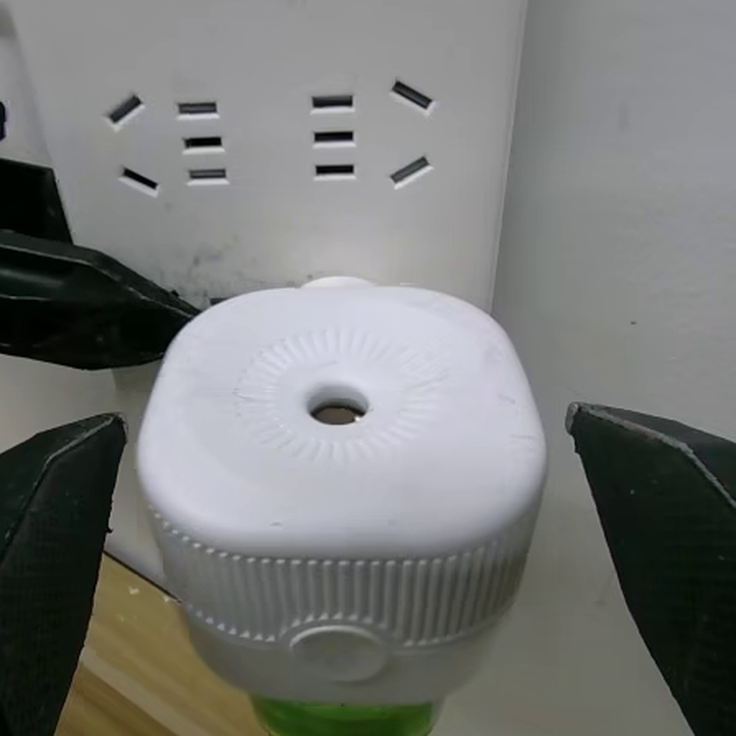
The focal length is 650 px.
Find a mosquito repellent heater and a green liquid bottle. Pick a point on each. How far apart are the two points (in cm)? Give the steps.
Mosquito repellent heater: pixel (343, 461), depth ≈ 8.8 cm
Green liquid bottle: pixel (346, 730), depth ≈ 12.0 cm
Difference across the image ≈ 5.5 cm
Depth difference = 12.0 − 8.8 = 3.2 cm
Total distance = √(difference across the image² + depth difference²) = √(5.5² + 3.2²) = 6.4 cm
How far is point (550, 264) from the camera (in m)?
0.154
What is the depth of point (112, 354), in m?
0.146
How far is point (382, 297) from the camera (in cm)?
11.6
